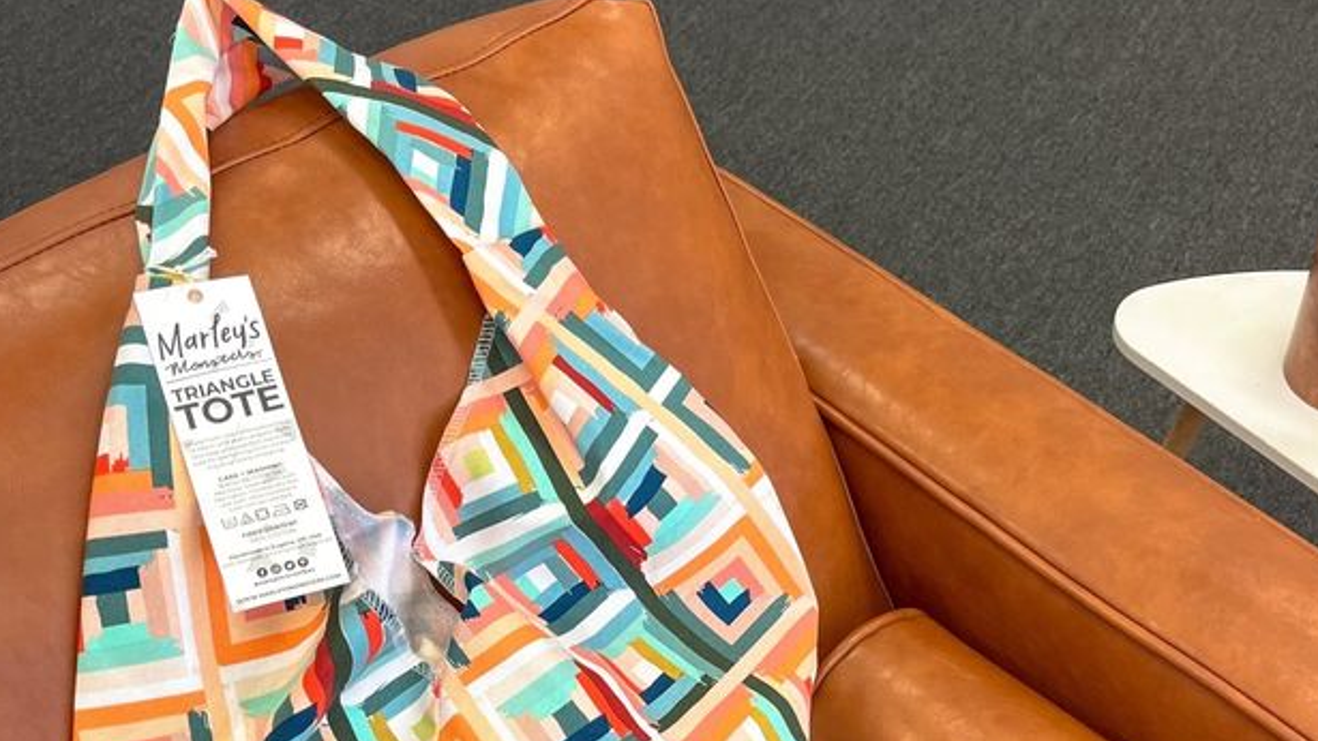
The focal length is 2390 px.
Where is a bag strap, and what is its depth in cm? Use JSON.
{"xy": [365, 99], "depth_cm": 114.0}
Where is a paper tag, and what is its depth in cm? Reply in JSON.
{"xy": [241, 440], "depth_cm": 109.0}
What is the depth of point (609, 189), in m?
1.21
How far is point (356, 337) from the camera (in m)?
1.13
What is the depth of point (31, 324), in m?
1.07
